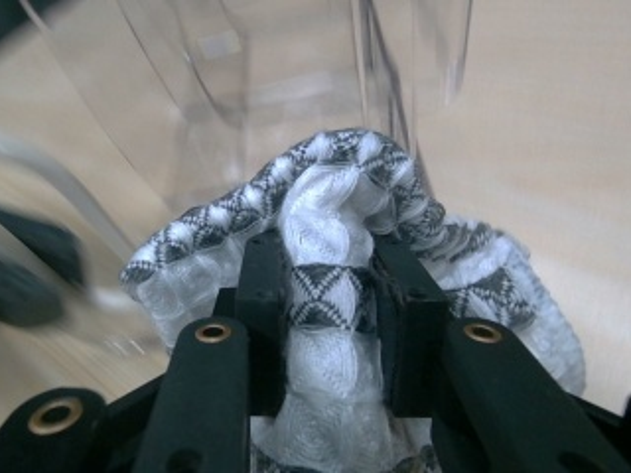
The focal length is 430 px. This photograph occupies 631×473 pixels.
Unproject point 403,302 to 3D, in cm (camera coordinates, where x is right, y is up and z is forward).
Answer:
(1.4, -1.1, 7.2)

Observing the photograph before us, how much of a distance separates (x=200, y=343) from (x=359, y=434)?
32 mm

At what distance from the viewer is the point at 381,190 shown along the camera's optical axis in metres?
0.09

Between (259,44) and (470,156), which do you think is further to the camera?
(259,44)

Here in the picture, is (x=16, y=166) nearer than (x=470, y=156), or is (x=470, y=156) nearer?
(x=470, y=156)

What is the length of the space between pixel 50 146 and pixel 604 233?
0.34 metres

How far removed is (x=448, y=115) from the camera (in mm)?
229

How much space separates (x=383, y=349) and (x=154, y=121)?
10.25 inches

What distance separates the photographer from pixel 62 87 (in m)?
0.35

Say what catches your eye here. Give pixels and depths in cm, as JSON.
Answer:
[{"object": "cloth", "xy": [330, 198], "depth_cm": 8.3}]

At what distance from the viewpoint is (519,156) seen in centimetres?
20.3

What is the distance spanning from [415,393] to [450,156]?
0.16m

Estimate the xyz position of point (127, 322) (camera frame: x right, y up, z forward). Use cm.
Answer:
(-8.7, -4.0, 19.1)

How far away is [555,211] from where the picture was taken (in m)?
0.18

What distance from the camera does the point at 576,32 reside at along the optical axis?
24.9 centimetres

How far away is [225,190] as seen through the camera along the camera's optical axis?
23.0 centimetres

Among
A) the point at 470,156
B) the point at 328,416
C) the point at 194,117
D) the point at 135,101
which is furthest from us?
the point at 135,101

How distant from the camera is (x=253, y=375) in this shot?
72 millimetres
